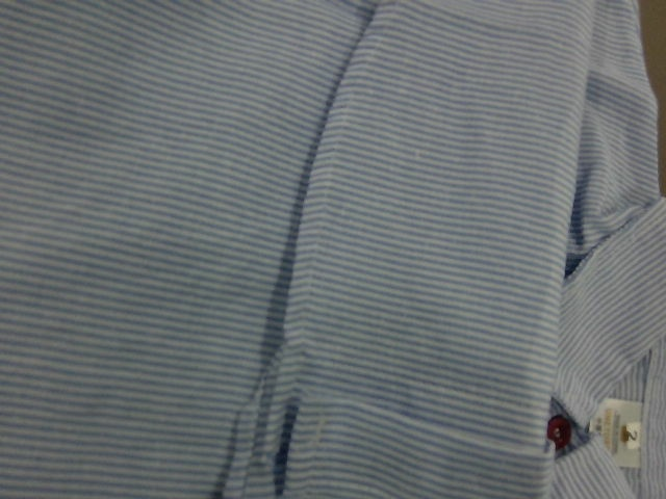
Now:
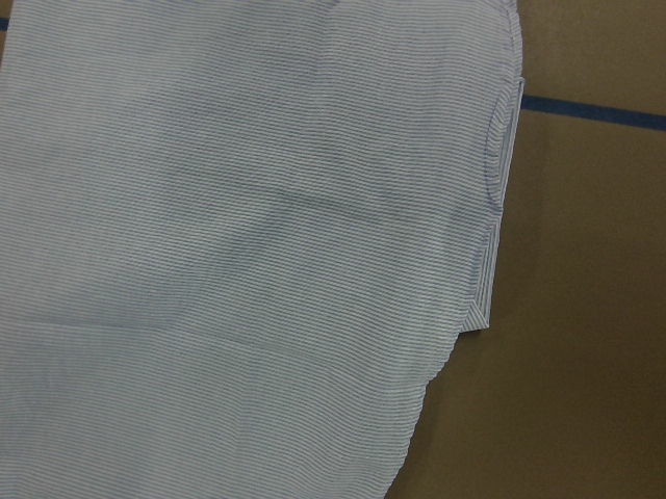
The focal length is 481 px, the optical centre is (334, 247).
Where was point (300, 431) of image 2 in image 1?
out of view
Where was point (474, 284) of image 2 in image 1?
out of view
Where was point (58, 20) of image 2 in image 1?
out of view
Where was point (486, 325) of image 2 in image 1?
out of view
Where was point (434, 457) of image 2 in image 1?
out of view
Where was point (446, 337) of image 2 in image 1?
out of view
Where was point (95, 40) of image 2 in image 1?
out of view
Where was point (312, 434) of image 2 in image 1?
out of view
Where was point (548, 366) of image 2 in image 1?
out of view
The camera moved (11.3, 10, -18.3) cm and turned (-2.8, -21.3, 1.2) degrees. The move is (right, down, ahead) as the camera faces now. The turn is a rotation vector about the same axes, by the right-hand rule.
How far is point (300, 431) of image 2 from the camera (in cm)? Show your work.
In image 1: out of view, so can't triangulate
Depth by eye ~ 31.5 cm
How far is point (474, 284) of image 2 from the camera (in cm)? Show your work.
In image 1: out of view, so can't triangulate
Depth by eye ~ 31.0 cm
